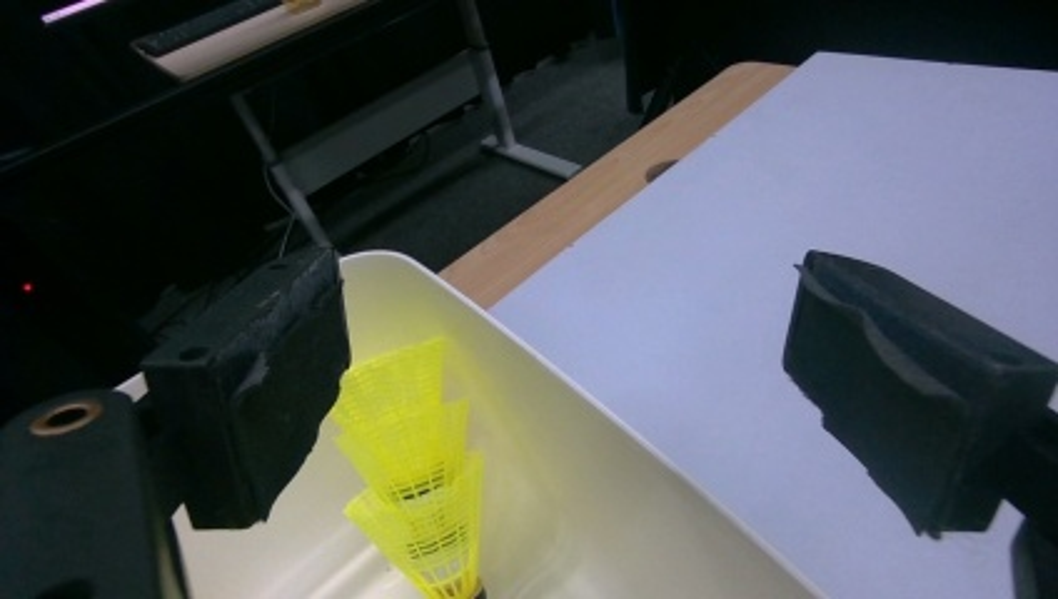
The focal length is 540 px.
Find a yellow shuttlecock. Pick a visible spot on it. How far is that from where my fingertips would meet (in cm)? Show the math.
Where the fingertips would meet: pixel (552, 276), depth ≈ 10.8 cm
Yellow shuttlecock: pixel (425, 527), depth ≈ 23.6 cm
Ahead = object depth − fingertip depth = 23.6 − 10.8 = 12.8 cm
Right of the fingertips ≈ -5.0 cm
Down from the fingertips ≈ 10.4 cm
Total distance = √(ahead² + right² + down²) = √(12.8² + (-5.0)² + 10.4²) = 17.2 cm
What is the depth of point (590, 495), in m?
0.216
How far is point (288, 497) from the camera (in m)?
0.276
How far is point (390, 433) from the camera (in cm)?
24.8
